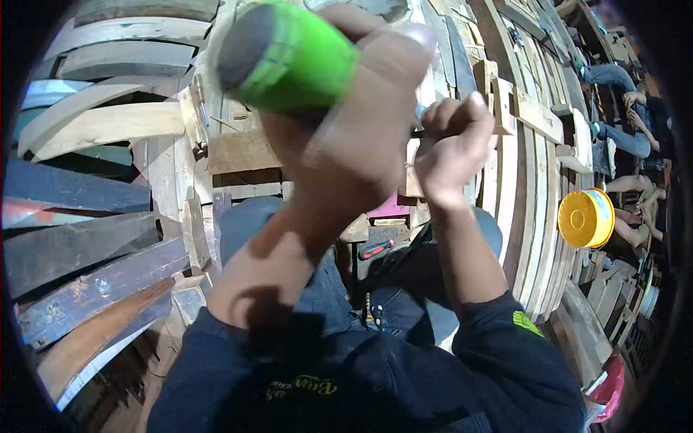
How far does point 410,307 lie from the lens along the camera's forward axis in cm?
37.4

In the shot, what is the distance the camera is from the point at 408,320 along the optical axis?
375 millimetres

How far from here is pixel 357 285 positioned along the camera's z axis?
27.41 inches

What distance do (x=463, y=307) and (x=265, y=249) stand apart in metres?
0.27

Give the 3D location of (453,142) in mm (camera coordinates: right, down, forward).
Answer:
(93, -67, 163)

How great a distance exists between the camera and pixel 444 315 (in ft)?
1.13

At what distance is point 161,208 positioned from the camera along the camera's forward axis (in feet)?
1.80

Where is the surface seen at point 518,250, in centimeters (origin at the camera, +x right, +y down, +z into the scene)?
(62.9, 10.3, 61.2)

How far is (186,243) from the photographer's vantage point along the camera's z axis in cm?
53.1

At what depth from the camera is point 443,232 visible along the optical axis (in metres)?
0.24

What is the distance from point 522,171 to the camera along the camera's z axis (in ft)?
1.84

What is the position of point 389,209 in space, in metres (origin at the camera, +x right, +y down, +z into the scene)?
(0.139, -0.036, 0.660)

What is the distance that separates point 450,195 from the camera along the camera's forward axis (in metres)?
0.20
